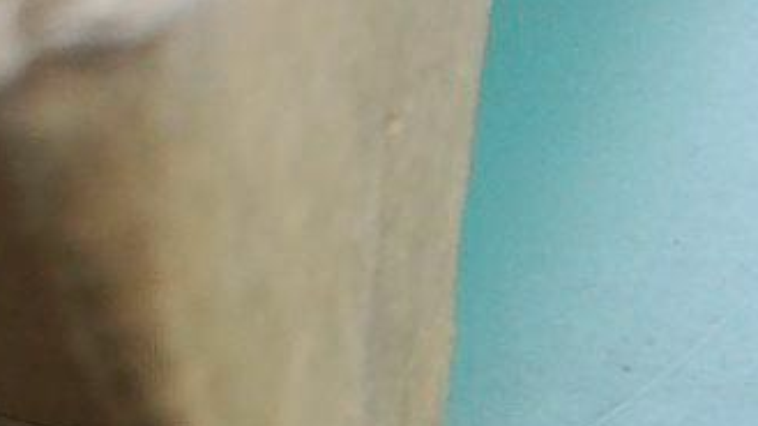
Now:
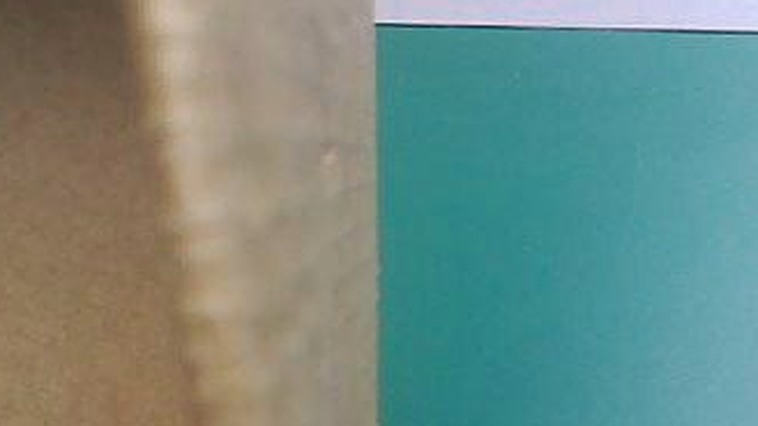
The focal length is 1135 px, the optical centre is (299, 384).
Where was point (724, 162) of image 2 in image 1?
out of view
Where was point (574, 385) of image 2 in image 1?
out of view
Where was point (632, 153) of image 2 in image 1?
out of view
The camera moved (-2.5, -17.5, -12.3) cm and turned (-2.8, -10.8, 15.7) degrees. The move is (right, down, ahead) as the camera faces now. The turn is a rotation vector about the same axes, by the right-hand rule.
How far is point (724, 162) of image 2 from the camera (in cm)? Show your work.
Match in image 1: out of view, so can't triangulate
Depth by eye ≈ 47.2 cm
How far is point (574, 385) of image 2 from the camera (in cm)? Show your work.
Match in image 1: out of view, so can't triangulate
Depth by eye ≈ 44.7 cm
